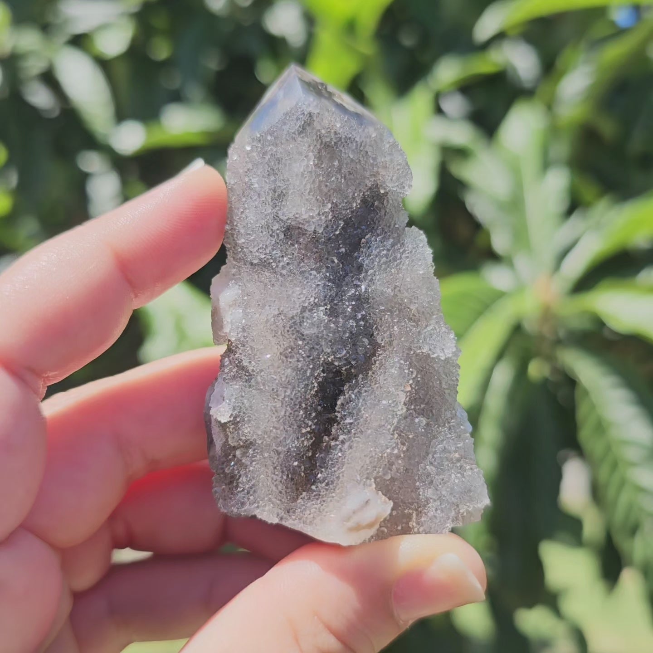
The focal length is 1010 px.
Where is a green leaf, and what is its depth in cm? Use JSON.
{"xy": [517, 188], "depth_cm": 69.3}
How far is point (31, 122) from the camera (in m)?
0.745
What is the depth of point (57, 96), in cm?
79.4
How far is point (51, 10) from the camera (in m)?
0.766
